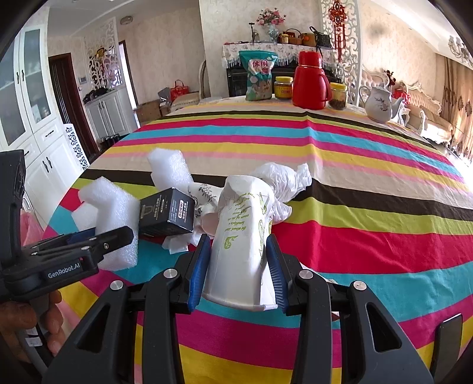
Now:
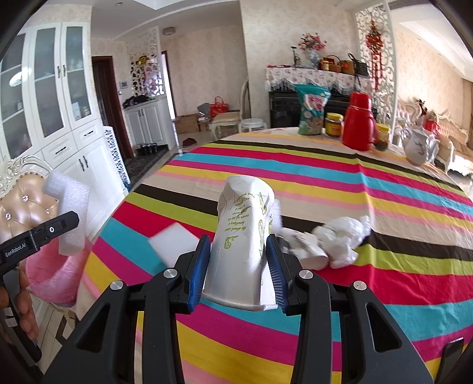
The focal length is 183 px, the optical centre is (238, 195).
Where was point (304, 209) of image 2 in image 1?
[233, 167]
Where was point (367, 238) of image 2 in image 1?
[308, 189]
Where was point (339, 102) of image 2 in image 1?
hidden
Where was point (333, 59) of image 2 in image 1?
[293, 33]
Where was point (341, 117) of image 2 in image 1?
[290, 79]
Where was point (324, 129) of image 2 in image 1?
[274, 94]
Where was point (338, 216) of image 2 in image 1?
hidden
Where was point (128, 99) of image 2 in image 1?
[88, 94]
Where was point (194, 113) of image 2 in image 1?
[155, 99]
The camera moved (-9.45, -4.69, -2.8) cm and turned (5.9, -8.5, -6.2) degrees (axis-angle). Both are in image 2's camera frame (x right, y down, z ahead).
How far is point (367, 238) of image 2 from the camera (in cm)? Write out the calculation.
Same point in image 1: (308, 189)
Lens distortion: too large to triangulate
Depth ~ 27.1 cm
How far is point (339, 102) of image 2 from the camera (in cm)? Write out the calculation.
Same point in image 1: hidden, so can't triangulate
Depth ~ 198.3 cm
